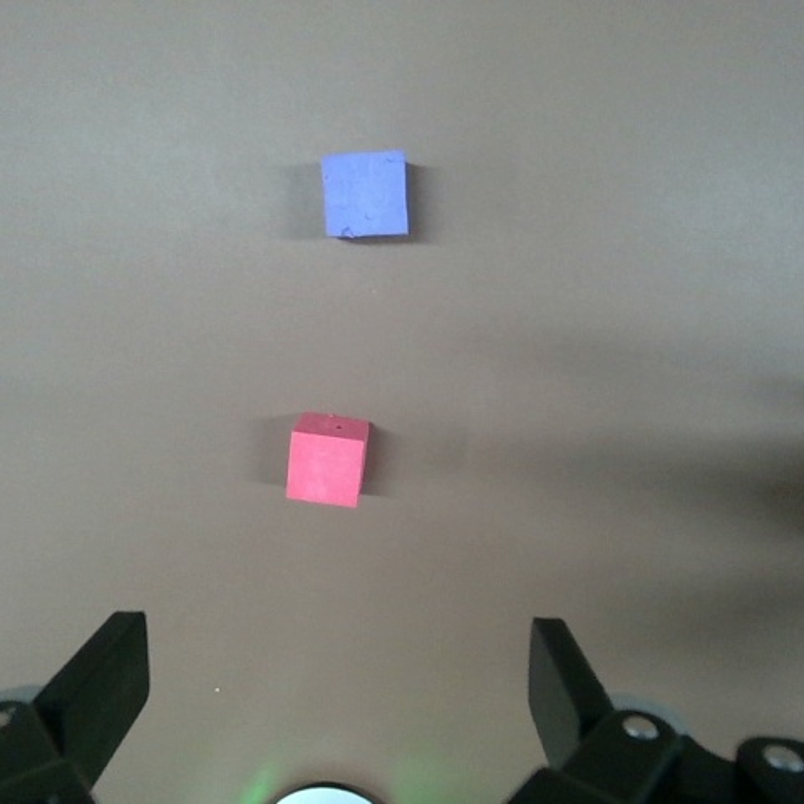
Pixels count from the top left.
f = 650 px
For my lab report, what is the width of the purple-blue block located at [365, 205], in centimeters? about 5.9 centimeters
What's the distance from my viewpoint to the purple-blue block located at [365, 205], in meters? about 0.481 meters
